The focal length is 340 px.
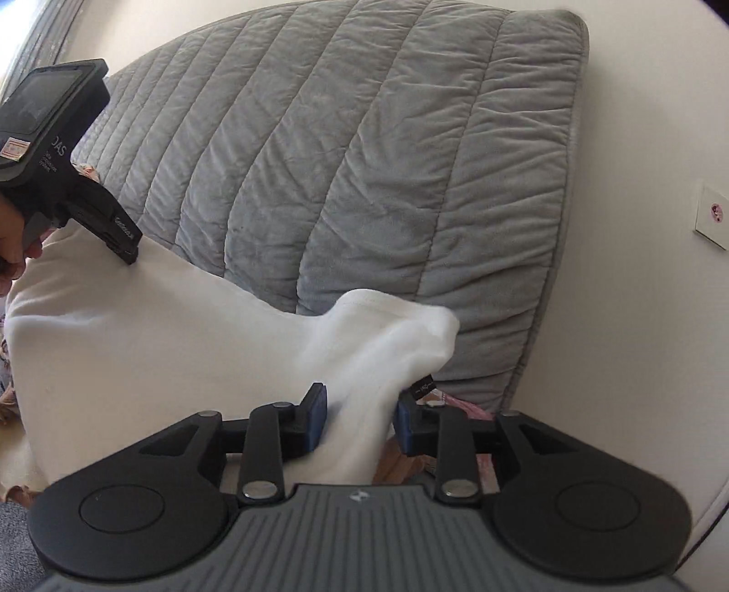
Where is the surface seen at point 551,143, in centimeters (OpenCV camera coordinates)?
(20.7, -17.8, 29.1)

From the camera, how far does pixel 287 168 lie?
39.8cm

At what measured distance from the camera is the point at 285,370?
157 mm

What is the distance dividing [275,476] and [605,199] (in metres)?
0.405

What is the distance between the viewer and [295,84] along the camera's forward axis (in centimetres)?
42.3

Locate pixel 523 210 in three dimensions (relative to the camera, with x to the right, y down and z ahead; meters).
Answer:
(0.161, -0.096, 0.295)

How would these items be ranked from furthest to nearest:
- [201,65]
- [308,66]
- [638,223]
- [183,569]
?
[201,65] > [308,66] > [638,223] > [183,569]

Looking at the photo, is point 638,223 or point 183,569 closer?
point 183,569

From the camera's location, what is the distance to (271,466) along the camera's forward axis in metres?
0.063

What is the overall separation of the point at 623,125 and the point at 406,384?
1.410 feet

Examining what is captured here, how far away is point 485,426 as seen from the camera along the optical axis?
87mm

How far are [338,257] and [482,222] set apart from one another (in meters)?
0.153

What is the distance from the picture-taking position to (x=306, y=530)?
0.046 metres

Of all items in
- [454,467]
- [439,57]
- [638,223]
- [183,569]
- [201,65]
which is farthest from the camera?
[201,65]

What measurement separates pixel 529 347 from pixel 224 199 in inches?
16.80

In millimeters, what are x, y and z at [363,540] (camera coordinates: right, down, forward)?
(1, 36, 44)

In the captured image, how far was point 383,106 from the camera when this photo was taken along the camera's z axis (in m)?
0.363

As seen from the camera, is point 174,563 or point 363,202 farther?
point 363,202

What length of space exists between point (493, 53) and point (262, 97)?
0.349 meters

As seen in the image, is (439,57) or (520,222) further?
(439,57)

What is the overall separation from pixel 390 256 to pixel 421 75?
247 millimetres

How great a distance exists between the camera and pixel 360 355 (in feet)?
0.504

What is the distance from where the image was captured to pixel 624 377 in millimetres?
265
